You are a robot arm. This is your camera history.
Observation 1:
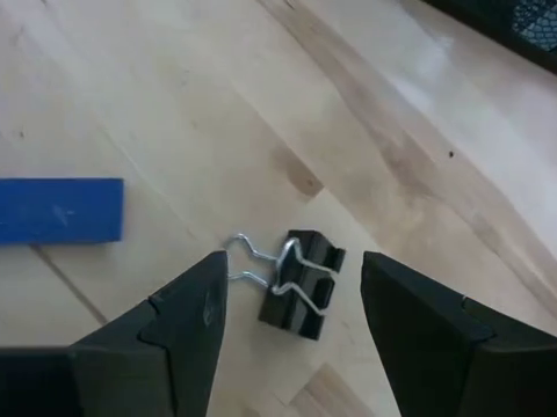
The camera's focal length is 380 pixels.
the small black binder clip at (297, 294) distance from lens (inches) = 4.9
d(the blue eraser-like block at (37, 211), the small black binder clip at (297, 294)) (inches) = 3.3
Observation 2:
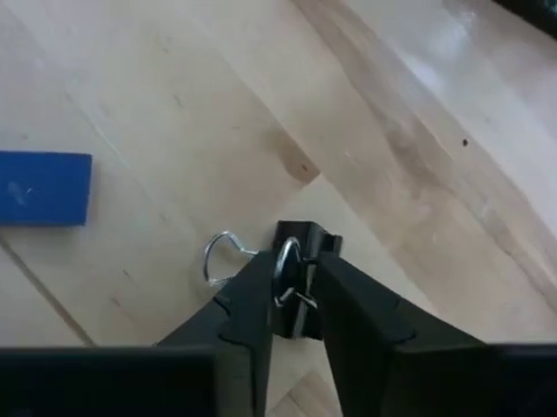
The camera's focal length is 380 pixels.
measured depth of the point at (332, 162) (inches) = 5.1
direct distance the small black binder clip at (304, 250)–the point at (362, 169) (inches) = 1.5
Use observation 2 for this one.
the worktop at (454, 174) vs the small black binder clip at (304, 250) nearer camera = small black binder clip
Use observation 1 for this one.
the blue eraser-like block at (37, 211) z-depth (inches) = 4.3
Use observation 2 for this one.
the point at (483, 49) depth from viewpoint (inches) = 6.0
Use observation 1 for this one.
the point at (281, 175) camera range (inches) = 5.5
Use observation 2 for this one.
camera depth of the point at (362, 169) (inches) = 5.2
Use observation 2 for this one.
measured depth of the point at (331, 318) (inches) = 3.5
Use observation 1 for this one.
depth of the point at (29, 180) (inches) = 4.4
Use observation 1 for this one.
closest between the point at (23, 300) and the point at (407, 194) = point at (23, 300)
